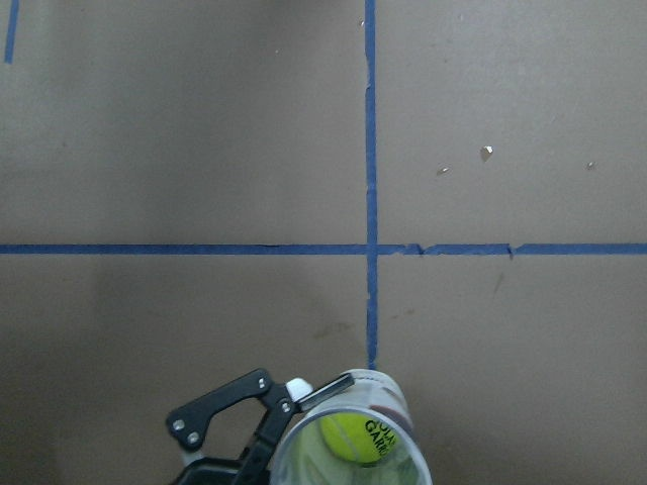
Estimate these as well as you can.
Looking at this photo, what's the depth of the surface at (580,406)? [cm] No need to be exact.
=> 40
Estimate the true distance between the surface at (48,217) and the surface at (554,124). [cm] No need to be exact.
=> 51
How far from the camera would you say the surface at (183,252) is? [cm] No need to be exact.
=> 46
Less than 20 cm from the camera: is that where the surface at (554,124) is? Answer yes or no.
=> No.
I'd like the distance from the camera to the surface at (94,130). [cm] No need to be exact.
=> 49
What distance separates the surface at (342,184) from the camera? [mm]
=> 452
